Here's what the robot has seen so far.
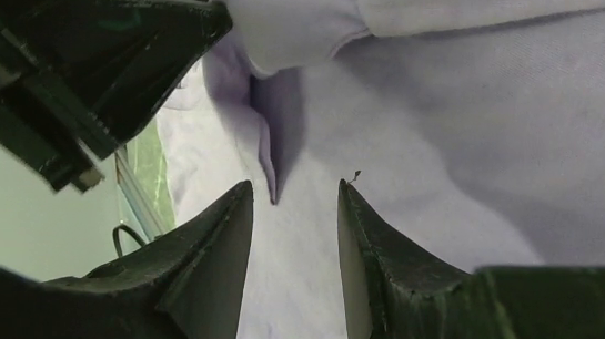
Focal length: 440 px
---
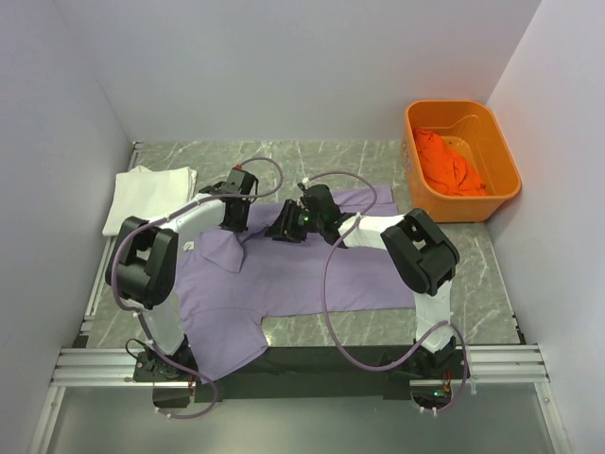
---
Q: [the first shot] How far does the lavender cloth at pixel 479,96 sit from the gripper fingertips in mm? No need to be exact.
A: roughly 69 mm
